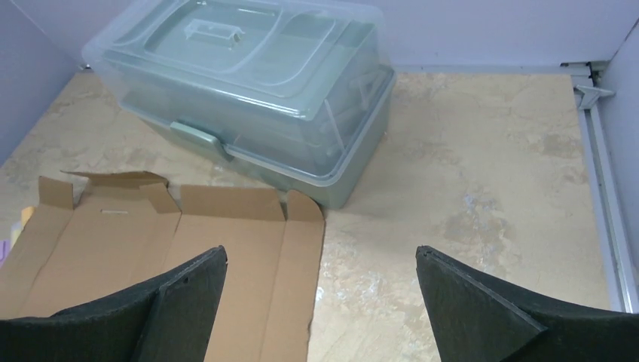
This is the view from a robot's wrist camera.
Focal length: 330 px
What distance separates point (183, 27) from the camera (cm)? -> Depth: 43.9 cm.
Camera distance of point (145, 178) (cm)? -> Maybe 56.5 cm.
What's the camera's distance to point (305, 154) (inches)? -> Its depth is about 15.2 in.
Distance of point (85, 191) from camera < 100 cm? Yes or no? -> yes
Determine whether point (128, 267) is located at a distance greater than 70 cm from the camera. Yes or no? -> no
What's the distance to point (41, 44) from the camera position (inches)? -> 31.1 in, roughly.
